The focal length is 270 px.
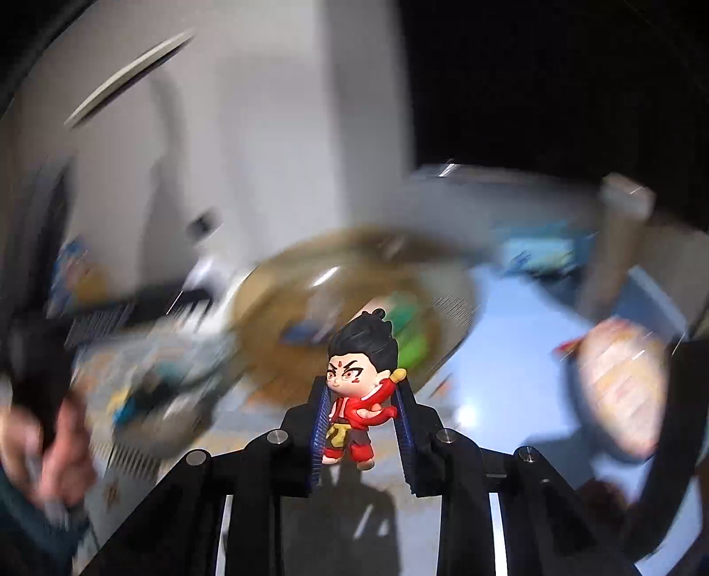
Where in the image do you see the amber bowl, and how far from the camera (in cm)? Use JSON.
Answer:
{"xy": [275, 310], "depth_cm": 34.9}

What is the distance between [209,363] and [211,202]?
0.28 meters

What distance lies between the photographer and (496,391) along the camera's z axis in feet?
0.79

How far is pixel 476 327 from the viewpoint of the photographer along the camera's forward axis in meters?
0.31

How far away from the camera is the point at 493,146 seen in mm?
248

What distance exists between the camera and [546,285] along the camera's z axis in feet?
1.17

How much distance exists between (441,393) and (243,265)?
0.42 meters

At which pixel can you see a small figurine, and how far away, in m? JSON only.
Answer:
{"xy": [361, 386], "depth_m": 0.118}

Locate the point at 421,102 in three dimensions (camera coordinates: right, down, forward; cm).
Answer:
(7.0, -22.9, 22.6)

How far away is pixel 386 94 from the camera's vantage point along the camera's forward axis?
29.3 cm

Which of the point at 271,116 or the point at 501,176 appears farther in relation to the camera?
the point at 271,116

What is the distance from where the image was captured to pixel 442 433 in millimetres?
79

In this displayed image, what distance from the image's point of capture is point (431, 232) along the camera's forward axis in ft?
1.44

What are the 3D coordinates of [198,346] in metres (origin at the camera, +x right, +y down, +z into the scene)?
(-0.228, 0.048, 0.344)

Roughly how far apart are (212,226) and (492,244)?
1.467ft

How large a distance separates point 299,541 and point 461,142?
42.1cm

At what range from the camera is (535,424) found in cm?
20.5

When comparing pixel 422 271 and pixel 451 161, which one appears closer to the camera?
pixel 451 161

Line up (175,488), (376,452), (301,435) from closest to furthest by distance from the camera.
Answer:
(175,488) → (301,435) → (376,452)
